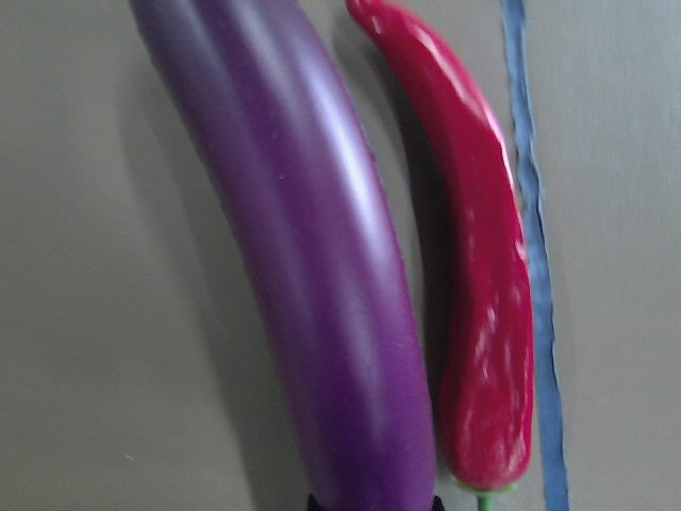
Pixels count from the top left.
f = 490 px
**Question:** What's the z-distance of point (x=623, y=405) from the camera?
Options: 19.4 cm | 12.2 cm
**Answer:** 19.4 cm

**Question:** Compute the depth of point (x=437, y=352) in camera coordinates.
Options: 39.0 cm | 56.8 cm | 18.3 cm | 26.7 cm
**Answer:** 18.3 cm

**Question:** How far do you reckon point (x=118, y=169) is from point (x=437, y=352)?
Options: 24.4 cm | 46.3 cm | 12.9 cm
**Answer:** 12.9 cm

